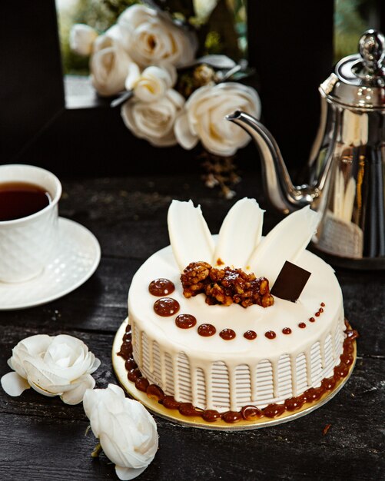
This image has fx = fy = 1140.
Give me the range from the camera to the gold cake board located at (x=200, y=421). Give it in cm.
It's 102.4 cm away.

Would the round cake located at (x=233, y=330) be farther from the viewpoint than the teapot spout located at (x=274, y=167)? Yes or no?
No.

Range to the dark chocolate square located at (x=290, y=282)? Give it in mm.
1047 mm, roughly.

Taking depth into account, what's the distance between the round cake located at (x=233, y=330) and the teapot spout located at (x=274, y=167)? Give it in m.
Estimated: 0.244 m.

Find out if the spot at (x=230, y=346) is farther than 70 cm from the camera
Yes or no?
Yes.

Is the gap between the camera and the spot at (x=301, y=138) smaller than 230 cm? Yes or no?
Yes.

